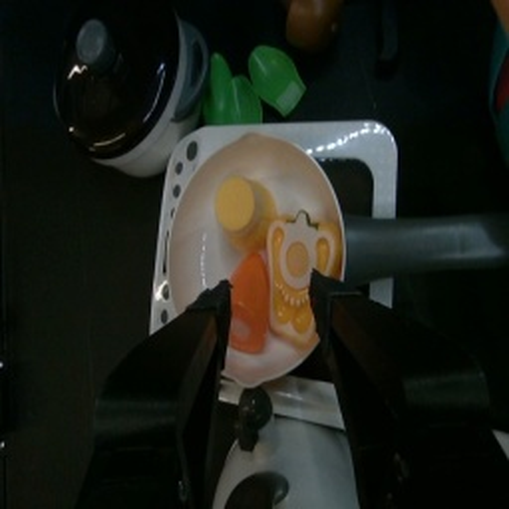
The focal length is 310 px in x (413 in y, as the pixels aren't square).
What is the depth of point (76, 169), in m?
0.326
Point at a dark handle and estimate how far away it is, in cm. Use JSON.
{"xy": [442, 245], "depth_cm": 17.4}
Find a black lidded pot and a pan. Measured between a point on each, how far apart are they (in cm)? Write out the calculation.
Black lidded pot: pixel (124, 86), depth ≈ 23.0 cm
Pan: pixel (255, 237), depth ≈ 19.8 cm
Gap in the image plane ≈ 12.9 cm
Depth gap = 23.0 − 19.8 = 3.2 cm
Total distance = √(gap in the image plane² + depth gap²) = √(12.9² + 3.2²) = 13.3 cm
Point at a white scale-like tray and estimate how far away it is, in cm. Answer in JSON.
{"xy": [370, 166], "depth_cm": 20.5}
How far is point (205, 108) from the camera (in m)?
0.270
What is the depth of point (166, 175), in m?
0.290
